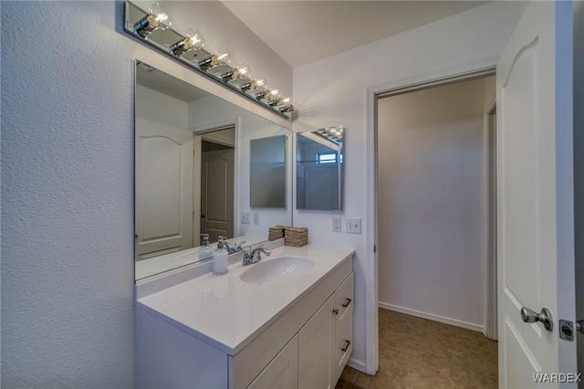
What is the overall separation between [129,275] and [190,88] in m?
0.90

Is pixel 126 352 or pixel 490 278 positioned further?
pixel 490 278

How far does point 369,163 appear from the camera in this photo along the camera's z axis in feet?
5.20

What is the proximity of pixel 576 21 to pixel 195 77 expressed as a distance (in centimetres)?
164

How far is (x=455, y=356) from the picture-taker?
1723 millimetres

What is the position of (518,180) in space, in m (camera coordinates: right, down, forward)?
(0.94, -0.06, 0.92)

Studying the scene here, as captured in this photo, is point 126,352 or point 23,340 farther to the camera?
point 126,352

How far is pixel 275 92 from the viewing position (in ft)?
5.35

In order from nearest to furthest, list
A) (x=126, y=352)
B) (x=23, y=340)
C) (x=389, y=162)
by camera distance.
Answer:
(x=23, y=340) < (x=126, y=352) < (x=389, y=162)

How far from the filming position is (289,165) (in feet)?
6.30

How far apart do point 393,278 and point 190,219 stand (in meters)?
2.21

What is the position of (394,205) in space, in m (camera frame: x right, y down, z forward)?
(1.12, 0.12, 2.41)

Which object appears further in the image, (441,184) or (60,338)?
(441,184)

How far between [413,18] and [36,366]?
2348mm

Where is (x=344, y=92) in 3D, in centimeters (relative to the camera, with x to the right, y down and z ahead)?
(40, -78, 170)

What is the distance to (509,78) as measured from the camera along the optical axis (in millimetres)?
1033

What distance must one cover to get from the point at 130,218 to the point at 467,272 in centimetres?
265

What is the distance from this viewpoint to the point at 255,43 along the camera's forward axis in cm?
155

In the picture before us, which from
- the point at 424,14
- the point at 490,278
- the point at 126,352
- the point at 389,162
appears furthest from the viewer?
the point at 389,162

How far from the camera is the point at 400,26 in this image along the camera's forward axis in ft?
4.79

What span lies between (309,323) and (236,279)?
15.8 inches

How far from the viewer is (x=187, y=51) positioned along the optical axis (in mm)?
1078

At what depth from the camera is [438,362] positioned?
65.8 inches
